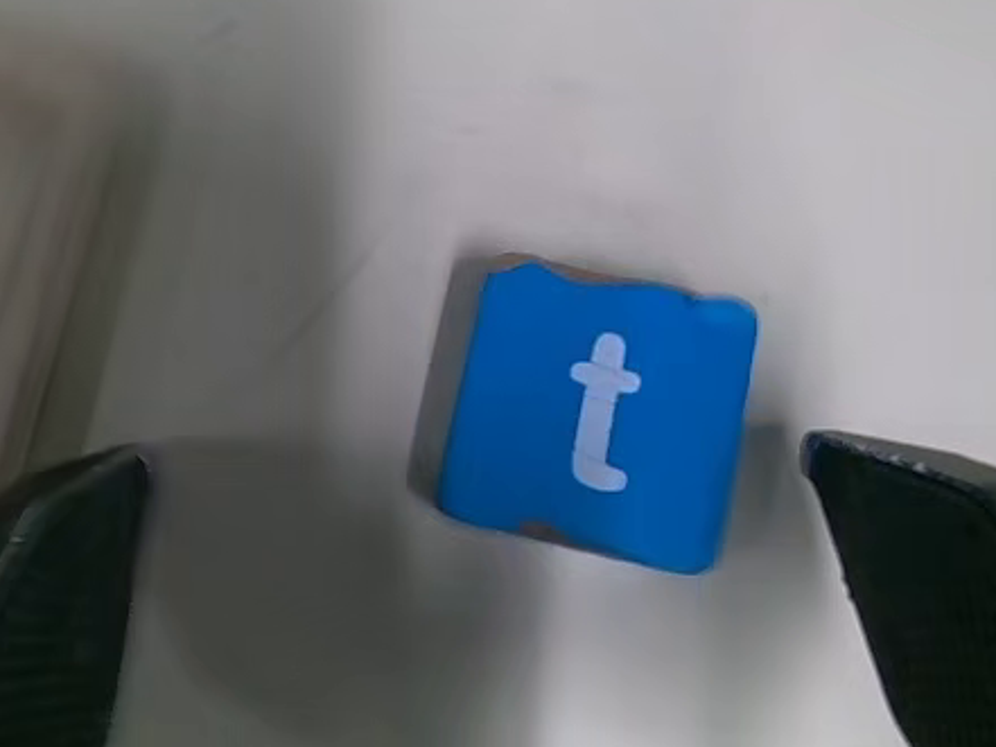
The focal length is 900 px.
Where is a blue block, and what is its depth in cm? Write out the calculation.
Pixel: (595, 438)
Edges: (461, 390), (738, 442)
Size in the image = √((738 - 461)² + (442 - 390)²) = 282 px
True size ≈ 3.3 cm
Depth = focal length · true size / size in the image = 900 · 3.3 / 282 = 10.5 cm
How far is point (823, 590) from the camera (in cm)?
11.1
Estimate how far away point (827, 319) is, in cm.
11.7
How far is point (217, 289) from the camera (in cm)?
11.3
